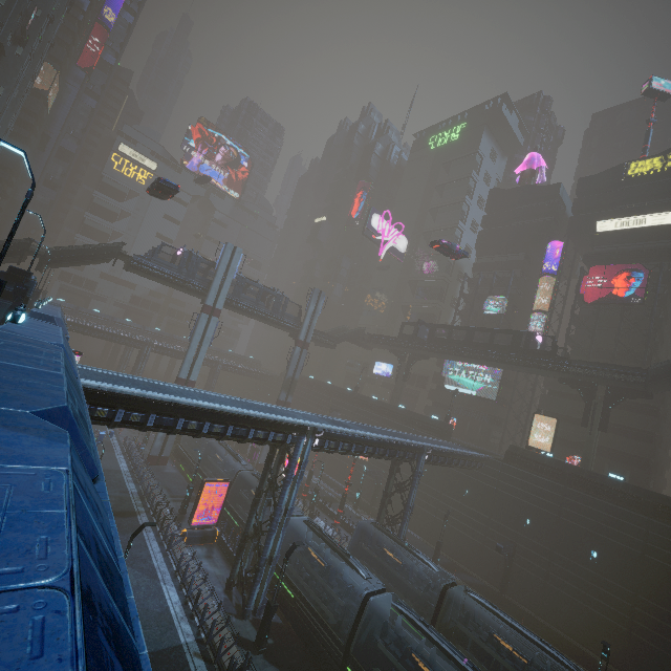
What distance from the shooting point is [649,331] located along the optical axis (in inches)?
1517

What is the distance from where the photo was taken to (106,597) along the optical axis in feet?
5.86

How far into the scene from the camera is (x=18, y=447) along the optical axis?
2.42 m

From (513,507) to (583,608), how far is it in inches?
344

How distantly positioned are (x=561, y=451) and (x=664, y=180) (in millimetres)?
38079

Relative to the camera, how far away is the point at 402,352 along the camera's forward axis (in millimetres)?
56531

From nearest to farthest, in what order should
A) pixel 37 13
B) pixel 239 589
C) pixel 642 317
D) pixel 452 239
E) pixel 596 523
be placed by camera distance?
1. pixel 239 589
2. pixel 596 523
3. pixel 642 317
4. pixel 37 13
5. pixel 452 239

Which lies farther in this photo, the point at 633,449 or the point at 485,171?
the point at 485,171

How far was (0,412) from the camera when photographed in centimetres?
293

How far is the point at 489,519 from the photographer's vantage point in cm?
3641

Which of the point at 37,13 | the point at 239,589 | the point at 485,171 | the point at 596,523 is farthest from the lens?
the point at 485,171

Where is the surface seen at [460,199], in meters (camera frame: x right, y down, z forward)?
(27.03, -29.29, 72.38)

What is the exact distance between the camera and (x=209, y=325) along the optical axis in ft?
132

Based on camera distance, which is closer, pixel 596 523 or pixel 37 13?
pixel 596 523

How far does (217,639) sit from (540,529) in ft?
100

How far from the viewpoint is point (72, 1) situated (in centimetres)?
5203

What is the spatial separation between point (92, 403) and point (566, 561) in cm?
3975

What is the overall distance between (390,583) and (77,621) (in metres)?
30.6

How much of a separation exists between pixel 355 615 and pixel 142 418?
1507 centimetres

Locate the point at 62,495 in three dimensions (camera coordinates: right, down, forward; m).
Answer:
(-1.63, 0.95, 2.00)

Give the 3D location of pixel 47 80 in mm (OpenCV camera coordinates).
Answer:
(-56133, -49794, 65438)

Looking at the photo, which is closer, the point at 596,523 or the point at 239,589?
the point at 239,589

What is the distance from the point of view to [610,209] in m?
47.8
